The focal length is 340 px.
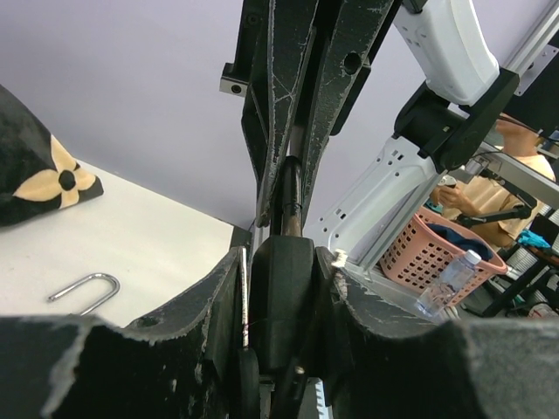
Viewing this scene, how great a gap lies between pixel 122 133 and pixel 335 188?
0.467 metres

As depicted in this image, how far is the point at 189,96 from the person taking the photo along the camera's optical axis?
2.198 feet

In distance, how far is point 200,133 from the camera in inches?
27.76

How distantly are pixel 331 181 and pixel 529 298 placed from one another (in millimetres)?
3274

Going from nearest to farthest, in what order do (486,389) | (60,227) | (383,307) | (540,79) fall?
(486,389) < (383,307) < (60,227) < (540,79)

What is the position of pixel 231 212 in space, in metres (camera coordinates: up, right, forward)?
(-0.009, -0.122, 0.791)

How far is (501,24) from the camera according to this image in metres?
0.624

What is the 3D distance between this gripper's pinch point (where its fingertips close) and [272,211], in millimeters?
18

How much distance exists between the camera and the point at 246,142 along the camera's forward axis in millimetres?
190

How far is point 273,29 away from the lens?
139 mm

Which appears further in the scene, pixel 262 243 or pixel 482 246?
pixel 482 246

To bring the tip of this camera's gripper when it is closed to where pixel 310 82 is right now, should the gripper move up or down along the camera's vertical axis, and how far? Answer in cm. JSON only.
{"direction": "up", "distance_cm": 7.6}

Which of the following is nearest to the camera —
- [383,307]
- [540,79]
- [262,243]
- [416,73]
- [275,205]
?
[383,307]

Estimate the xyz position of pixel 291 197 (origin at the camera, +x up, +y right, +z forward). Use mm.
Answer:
(5, 3, 144)

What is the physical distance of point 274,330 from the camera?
0.100 metres

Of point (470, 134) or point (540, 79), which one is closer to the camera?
point (470, 134)

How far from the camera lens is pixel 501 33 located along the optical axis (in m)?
0.631

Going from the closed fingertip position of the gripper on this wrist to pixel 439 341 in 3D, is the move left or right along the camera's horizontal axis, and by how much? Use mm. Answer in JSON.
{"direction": "right", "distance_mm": 18}

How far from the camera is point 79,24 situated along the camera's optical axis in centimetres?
60.6

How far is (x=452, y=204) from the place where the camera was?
1343mm

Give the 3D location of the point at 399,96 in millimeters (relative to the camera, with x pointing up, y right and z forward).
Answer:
(225, 230, 679)

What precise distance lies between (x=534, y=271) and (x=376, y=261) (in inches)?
111.42

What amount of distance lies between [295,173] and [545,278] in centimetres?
371.1

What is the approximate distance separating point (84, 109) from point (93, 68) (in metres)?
0.085

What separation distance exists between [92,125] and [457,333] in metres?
0.794

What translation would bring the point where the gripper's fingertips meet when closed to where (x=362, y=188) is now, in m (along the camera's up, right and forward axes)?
(0.046, 0.102, 0.293)

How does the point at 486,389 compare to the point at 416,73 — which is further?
the point at 416,73
